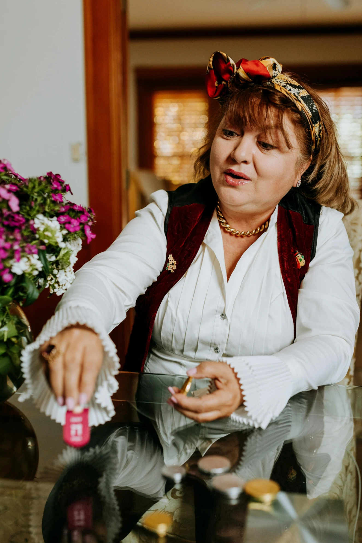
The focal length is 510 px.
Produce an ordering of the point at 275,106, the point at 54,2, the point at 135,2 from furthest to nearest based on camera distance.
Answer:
the point at 135,2 > the point at 54,2 > the point at 275,106

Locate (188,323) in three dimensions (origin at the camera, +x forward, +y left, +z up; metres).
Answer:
(1.25, -0.02, -0.13)

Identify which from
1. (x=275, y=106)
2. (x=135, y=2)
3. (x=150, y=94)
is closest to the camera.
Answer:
(x=275, y=106)

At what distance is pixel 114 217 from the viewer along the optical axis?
95.2 inches

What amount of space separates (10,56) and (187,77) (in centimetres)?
500

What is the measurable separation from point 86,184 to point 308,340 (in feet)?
5.26

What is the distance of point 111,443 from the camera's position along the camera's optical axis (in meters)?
0.86

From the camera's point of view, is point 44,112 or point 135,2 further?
point 135,2

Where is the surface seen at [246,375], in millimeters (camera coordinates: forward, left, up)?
(866, -114, -180)

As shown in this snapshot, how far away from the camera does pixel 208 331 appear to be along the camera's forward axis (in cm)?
124

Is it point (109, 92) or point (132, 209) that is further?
point (132, 209)

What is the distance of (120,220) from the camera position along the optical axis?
2.47m

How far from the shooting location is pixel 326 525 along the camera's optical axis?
25.6 inches

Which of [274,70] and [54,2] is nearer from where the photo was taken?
[274,70]

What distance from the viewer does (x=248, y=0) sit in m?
5.59

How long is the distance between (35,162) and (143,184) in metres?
2.62

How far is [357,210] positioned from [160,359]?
77cm

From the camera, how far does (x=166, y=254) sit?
1315mm

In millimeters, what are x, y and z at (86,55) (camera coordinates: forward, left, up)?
(2270, 418, 957)

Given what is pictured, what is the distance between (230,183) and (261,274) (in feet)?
0.78

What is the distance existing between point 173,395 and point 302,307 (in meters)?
0.46

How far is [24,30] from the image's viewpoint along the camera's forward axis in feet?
7.44

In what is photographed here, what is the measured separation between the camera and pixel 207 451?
824mm
